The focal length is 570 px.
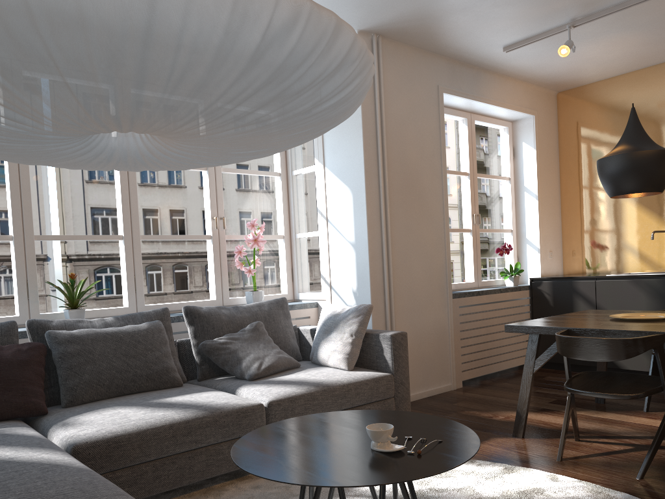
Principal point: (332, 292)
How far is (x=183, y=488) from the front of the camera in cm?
288

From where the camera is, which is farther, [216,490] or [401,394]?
[401,394]

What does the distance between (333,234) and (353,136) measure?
2.48ft

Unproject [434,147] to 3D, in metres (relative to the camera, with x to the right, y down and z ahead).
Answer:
(0.84, -1.19, 4.72)

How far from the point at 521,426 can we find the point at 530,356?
43cm

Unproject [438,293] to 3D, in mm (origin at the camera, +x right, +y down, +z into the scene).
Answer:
(878, 5, 4748)

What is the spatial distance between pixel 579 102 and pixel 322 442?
17.1ft

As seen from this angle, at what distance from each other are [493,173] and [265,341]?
5111 centimetres

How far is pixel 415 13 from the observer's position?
3.94 metres

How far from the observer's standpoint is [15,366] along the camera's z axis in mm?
2842

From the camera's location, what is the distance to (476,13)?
399 cm

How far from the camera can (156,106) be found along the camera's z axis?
4.29 ft

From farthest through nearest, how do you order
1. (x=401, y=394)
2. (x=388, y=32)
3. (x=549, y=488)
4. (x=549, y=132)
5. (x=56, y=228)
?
(x=56, y=228), (x=549, y=132), (x=388, y=32), (x=401, y=394), (x=549, y=488)

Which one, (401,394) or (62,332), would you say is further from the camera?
(401,394)

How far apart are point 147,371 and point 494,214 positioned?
50976 millimetres

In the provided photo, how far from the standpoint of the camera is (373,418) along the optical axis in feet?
7.44

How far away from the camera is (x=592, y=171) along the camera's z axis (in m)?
5.78

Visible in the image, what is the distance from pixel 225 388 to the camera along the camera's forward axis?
334cm

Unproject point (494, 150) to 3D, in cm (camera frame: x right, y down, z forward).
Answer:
(1454, -1277, 5155)

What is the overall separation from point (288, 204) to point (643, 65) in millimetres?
3524

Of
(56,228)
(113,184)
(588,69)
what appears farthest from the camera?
(113,184)

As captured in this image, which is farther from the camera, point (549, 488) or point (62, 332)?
point (62, 332)

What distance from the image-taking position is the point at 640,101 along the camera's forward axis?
17.7 feet
